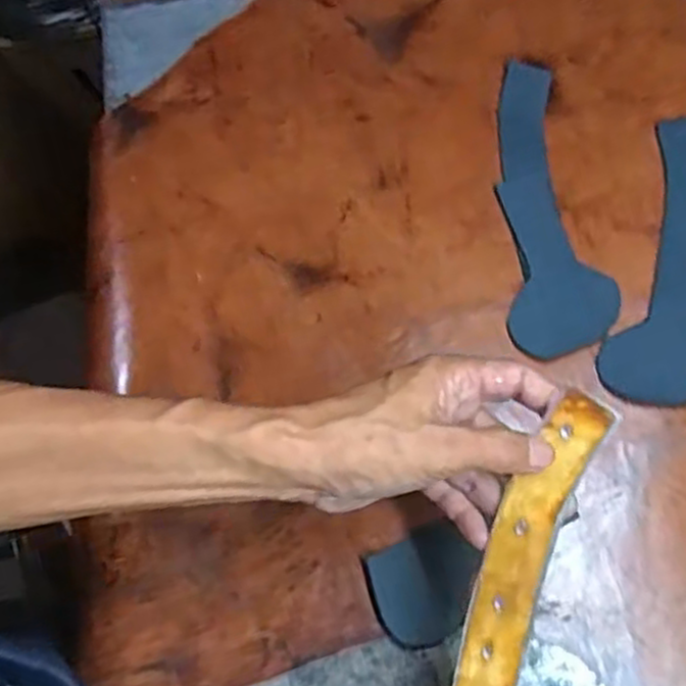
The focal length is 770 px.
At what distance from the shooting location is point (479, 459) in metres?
0.348

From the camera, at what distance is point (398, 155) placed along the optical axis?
0.548 metres

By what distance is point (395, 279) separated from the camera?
1.699ft

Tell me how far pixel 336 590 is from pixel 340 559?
17 millimetres

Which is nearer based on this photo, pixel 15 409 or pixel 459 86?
pixel 15 409

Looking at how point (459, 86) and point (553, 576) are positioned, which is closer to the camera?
point (553, 576)

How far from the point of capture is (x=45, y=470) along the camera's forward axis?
1.141ft

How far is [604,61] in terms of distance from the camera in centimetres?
55.5

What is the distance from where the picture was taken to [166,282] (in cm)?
52.8

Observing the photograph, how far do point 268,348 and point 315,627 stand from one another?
17.5cm

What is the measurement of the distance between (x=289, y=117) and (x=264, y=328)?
16.2 centimetres

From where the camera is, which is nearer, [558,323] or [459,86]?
[558,323]

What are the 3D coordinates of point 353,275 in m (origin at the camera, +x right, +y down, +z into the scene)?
(0.008, -0.046, 0.522)

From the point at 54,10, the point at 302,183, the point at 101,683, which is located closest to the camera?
the point at 101,683

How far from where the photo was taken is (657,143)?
0.526 meters

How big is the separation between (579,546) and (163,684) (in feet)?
0.819

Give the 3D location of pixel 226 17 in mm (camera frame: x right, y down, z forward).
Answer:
(-89, -248, 599)

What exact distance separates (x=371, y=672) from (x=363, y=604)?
3.6 cm

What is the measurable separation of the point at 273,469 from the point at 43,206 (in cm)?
123.7

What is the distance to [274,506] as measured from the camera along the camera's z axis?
1.537ft

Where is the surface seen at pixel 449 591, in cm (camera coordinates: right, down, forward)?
(6.2, 14.3, 44.1)

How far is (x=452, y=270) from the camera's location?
51.7cm

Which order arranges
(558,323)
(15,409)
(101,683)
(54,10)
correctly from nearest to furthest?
1. (15,409)
2. (101,683)
3. (558,323)
4. (54,10)
